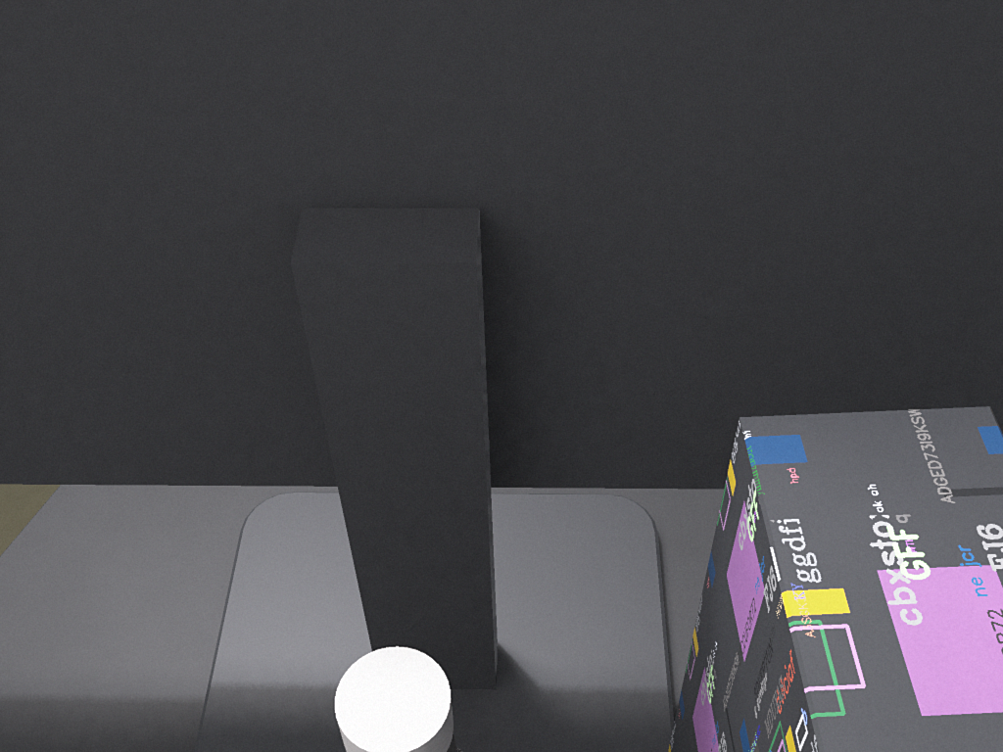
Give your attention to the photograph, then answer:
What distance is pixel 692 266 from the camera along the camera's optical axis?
0.37 m

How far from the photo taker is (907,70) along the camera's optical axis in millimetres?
314

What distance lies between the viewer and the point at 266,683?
0.54 m

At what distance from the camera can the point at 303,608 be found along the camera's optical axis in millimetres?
566

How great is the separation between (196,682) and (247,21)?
0.35m

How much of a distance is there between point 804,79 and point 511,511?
33.5 centimetres

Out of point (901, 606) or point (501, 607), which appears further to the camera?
point (501, 607)

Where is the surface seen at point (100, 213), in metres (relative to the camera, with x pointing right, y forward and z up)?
(-0.126, 0.358, 0.051)

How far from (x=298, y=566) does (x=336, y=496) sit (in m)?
0.05

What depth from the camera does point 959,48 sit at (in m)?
0.31

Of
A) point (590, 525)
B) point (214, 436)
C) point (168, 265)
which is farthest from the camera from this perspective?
point (590, 525)

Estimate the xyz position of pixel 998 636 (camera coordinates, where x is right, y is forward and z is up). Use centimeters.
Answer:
(9.6, 21.9, -5.0)

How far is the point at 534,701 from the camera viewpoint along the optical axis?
0.53m

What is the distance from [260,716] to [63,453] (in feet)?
0.53

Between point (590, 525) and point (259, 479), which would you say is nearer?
point (259, 479)

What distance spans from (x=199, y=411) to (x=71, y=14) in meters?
0.17

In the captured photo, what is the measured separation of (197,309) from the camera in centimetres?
38.9

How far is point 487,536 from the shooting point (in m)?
0.44

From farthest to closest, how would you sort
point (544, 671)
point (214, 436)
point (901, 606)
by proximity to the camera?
point (544, 671) → point (214, 436) → point (901, 606)

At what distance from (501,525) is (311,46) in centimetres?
33.6

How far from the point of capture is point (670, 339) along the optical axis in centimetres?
39.5

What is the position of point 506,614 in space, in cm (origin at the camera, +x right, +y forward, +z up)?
(0.3, 56.1, -11.8)
